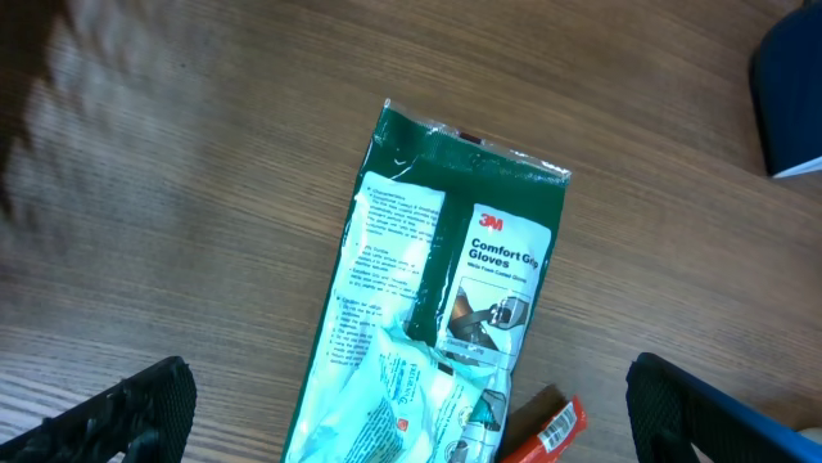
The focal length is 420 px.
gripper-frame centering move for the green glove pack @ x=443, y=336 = 19 millimeters to the right; 97 millimeters down.
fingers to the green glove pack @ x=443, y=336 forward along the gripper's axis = 130 millimeters.
